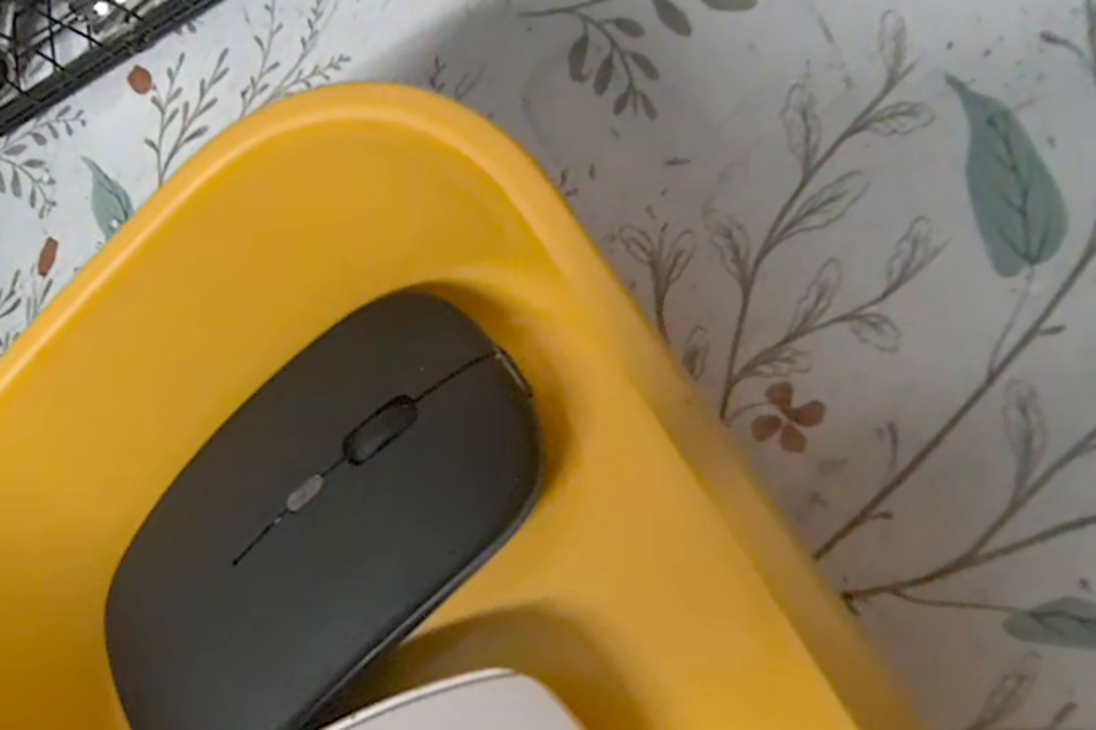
Tell me how long the black mouse is, end to end.
Around 10.6 cm
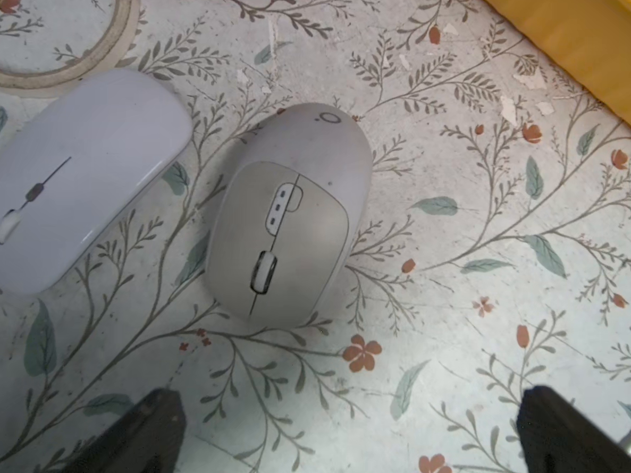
Tell me how long the white mouse at column 291, row 210 is, end to end.
Around 10.3 cm
